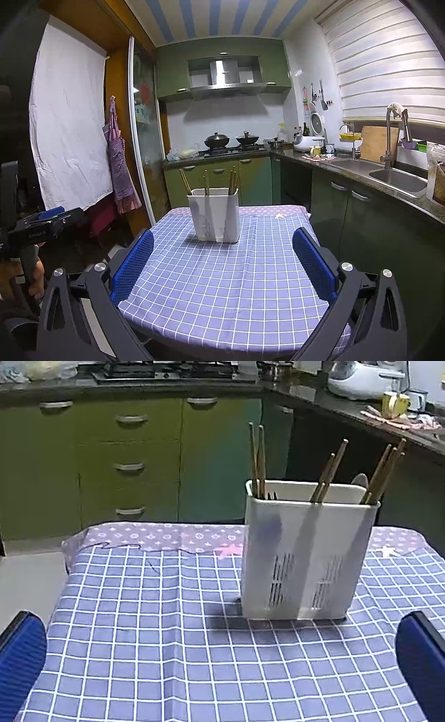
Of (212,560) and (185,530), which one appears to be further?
(185,530)

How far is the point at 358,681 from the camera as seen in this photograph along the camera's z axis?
1.385 feet

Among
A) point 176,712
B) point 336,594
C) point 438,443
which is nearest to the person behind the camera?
point 176,712

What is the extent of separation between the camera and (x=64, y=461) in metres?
1.766

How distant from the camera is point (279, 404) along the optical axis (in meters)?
1.824

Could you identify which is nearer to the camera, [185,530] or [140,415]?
[185,530]

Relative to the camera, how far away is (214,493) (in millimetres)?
2122

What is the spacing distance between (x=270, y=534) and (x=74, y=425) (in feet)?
4.939

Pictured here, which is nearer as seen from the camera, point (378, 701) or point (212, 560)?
point (378, 701)

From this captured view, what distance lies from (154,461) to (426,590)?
1535 mm

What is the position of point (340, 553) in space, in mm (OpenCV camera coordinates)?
(132, 15, 469)

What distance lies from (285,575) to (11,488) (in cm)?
163.3

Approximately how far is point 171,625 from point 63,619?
13.0cm

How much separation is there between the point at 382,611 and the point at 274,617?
5.88 inches

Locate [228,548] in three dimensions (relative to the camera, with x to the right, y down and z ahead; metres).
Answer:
(0.010, 0.011, 0.665)

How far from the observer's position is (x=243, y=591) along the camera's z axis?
0.495 meters

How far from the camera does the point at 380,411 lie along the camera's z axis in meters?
1.479

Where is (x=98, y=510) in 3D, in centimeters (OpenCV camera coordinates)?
(-58.3, -14.1, 194.6)

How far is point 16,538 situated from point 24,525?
0.087 metres

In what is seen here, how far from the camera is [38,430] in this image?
1.650m

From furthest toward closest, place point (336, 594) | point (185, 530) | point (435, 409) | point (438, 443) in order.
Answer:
1. point (435, 409)
2. point (438, 443)
3. point (185, 530)
4. point (336, 594)

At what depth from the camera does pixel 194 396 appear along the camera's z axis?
6.041ft

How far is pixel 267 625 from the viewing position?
0.503 m
